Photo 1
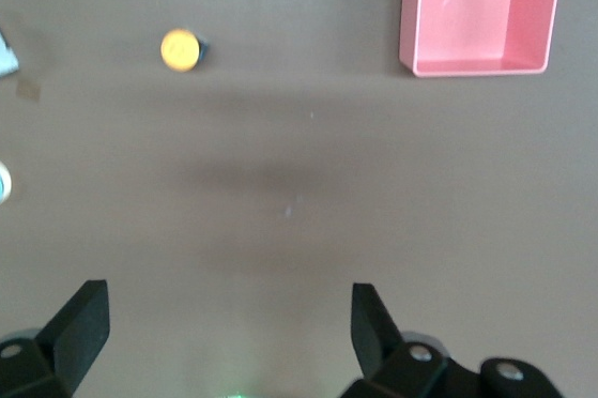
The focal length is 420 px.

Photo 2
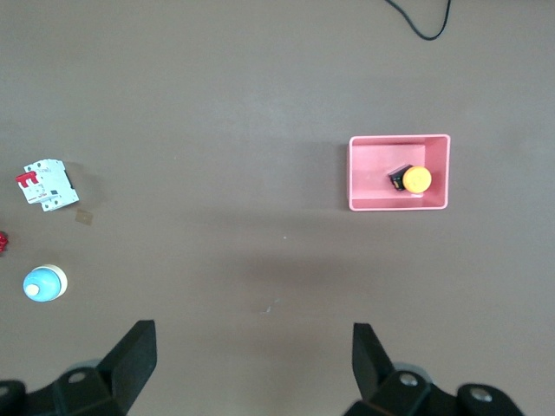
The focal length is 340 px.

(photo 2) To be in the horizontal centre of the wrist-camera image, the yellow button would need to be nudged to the left.
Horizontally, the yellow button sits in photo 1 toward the left.
